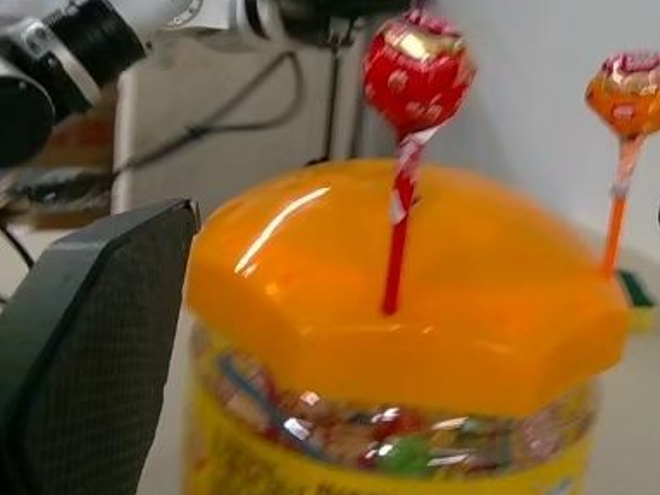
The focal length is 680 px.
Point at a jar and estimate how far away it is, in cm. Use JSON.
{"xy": [373, 452], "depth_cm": 17.2}
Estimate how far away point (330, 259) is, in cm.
18.4
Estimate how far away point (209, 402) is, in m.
0.20
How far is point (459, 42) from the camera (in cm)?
15.8
